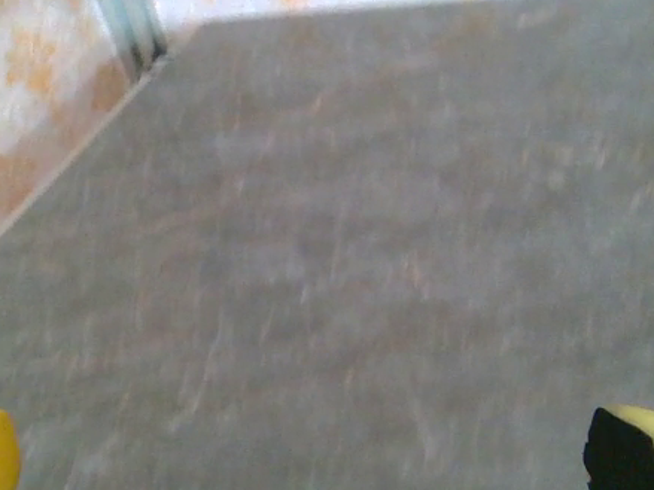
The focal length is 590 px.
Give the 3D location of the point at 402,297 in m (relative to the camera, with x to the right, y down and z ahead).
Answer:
(0.029, 0.020, 0.230)

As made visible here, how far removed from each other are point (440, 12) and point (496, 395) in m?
0.329

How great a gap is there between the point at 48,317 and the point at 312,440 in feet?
0.449

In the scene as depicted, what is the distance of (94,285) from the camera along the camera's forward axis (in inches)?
10.40

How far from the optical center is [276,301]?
239 millimetres

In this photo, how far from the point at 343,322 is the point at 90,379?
10.0 centimetres

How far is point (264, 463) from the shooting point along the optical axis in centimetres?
18.6

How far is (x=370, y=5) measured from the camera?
0.469 meters

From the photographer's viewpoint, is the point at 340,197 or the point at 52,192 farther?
the point at 52,192

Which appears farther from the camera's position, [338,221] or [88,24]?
[88,24]

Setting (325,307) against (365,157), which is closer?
(325,307)

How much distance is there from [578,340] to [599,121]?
0.462ft

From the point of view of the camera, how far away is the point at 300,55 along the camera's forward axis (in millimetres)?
419

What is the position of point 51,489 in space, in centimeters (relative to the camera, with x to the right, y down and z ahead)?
(-9.1, 8.1, 19.0)

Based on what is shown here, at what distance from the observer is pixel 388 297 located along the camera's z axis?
23.1 cm

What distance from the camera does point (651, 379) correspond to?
189 millimetres

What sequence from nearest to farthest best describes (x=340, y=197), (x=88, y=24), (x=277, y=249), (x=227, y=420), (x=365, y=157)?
(x=227, y=420), (x=277, y=249), (x=340, y=197), (x=365, y=157), (x=88, y=24)

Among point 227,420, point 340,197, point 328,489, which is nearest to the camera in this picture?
point 328,489

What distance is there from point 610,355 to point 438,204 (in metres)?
0.098

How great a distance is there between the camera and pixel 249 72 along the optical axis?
0.411 metres

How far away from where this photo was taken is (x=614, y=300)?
214 millimetres

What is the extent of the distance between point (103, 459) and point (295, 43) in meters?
0.332

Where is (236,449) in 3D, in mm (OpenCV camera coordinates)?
(-30, 66, 192)
